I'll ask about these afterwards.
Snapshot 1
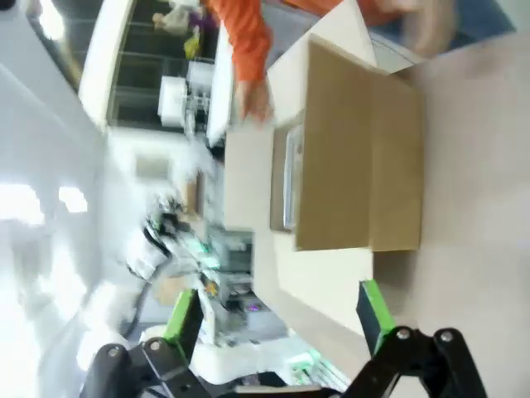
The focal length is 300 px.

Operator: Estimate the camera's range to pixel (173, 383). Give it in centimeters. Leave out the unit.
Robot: 7.8
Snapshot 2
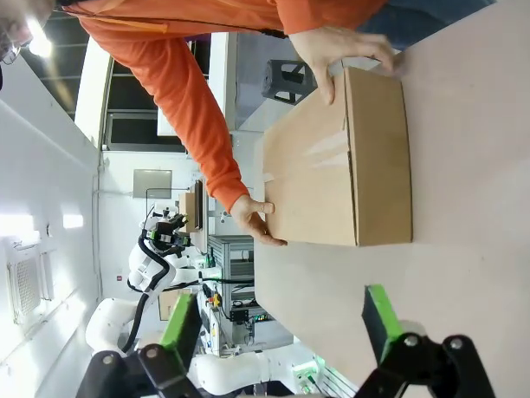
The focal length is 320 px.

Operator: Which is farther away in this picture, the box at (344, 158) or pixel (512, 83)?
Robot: box at (344, 158)
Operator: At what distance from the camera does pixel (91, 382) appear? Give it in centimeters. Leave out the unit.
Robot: 7.4
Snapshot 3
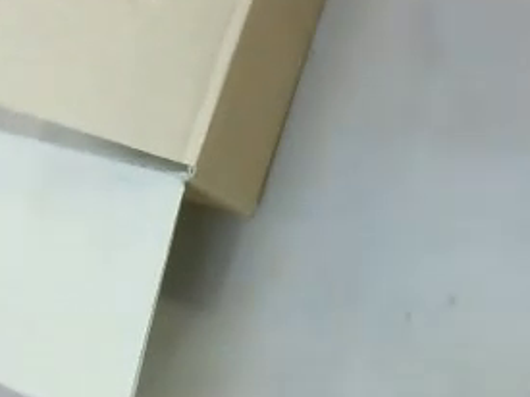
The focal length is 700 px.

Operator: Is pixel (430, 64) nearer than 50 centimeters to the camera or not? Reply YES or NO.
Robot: YES.
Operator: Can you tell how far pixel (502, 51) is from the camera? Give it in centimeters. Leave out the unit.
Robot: 36.9
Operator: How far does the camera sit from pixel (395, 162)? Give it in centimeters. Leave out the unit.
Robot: 38.3
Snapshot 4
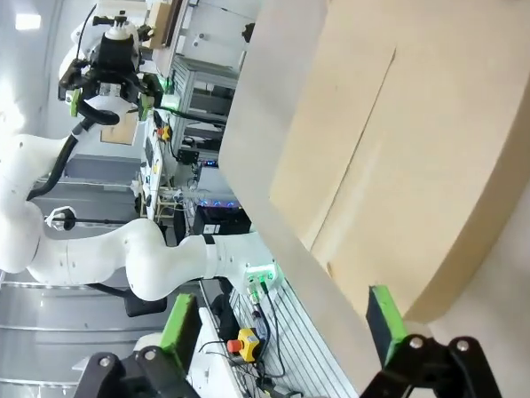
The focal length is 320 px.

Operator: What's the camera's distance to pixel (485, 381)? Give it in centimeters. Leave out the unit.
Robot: 6.7
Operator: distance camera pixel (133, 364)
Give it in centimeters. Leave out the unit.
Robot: 9.3
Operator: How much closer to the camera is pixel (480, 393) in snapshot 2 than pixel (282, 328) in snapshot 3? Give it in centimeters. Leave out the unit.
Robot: 33.4
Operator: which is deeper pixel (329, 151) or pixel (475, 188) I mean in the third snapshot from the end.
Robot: pixel (329, 151)
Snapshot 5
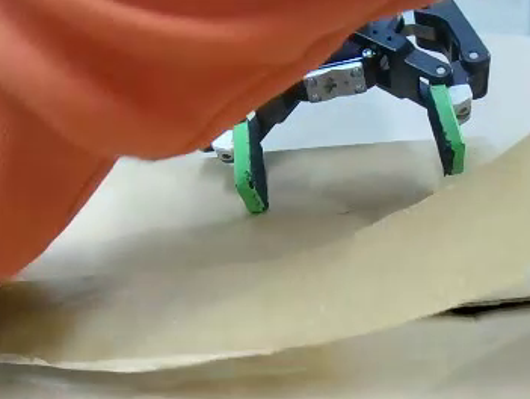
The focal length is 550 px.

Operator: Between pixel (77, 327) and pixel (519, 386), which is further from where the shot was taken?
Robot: pixel (77, 327)
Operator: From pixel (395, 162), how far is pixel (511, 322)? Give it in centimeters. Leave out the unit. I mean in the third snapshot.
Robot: 10.7
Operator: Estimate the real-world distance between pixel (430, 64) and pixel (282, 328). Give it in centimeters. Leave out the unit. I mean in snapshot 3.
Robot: 17.2
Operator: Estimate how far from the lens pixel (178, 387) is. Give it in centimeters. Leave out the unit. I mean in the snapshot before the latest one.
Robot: 7.9
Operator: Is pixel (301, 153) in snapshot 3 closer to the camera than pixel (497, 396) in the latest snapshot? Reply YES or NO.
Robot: NO.
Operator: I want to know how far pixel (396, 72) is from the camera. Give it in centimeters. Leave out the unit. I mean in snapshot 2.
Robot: 46.3
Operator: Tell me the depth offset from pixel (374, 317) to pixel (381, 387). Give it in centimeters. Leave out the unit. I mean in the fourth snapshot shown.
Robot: -5.5
